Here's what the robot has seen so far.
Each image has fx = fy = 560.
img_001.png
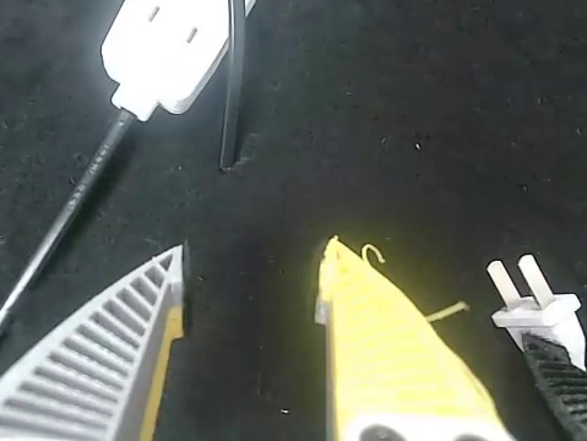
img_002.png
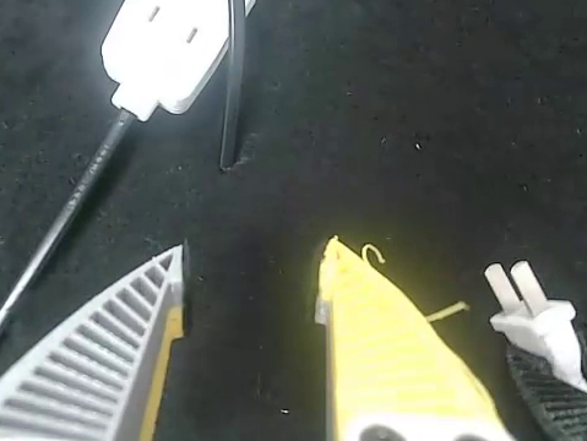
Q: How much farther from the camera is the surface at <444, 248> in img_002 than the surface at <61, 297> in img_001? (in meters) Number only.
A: 0.029
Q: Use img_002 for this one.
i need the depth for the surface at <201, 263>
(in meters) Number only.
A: 0.162
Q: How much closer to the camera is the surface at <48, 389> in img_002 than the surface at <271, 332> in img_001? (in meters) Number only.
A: 0.087
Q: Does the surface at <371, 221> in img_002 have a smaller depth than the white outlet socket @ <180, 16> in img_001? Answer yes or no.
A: no
